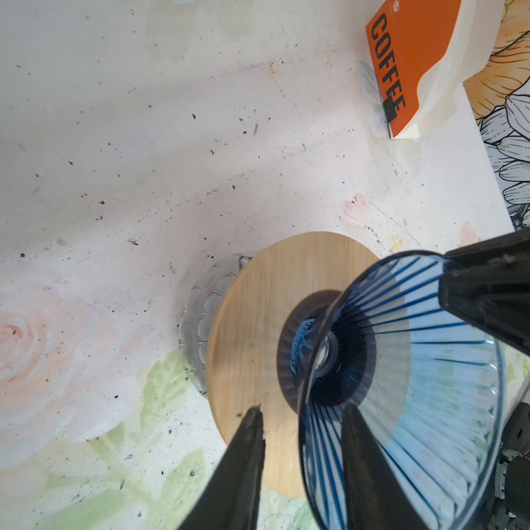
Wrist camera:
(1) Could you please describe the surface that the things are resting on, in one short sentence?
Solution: It is a whitish surface with faded pink and green floral patterns and scattered dark specks.
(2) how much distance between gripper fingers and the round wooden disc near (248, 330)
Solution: approx. 0.049 meters
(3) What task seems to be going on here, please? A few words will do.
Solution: Handling a blue ribbed cone
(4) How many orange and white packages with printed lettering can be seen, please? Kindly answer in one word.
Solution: One
